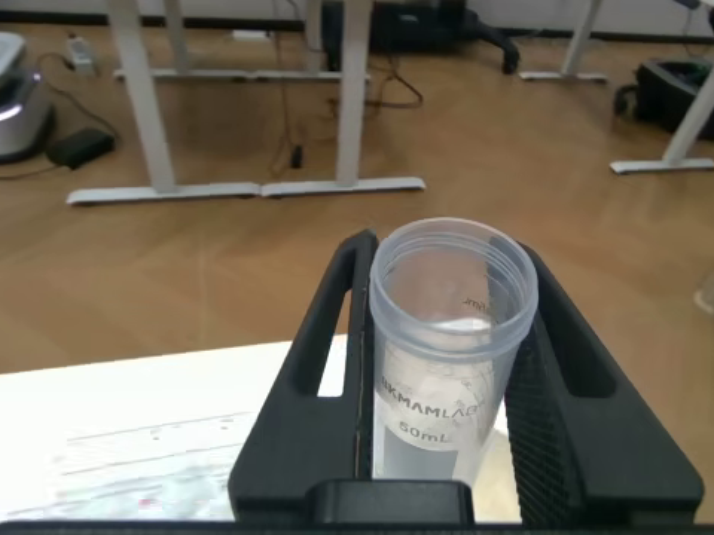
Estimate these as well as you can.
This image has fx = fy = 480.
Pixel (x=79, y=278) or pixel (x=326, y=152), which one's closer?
pixel (x=79, y=278)
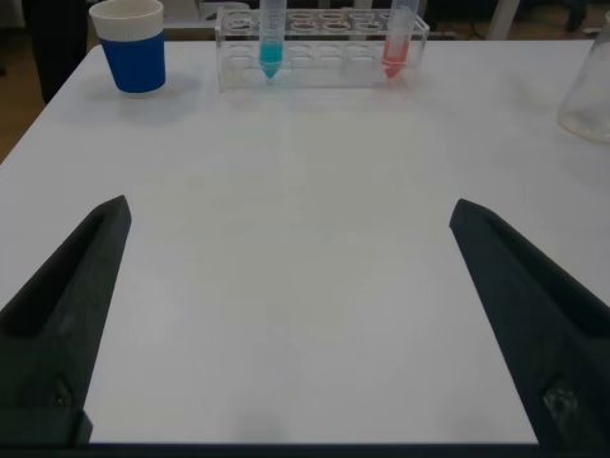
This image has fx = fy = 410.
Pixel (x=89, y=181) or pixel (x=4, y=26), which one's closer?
pixel (x=89, y=181)
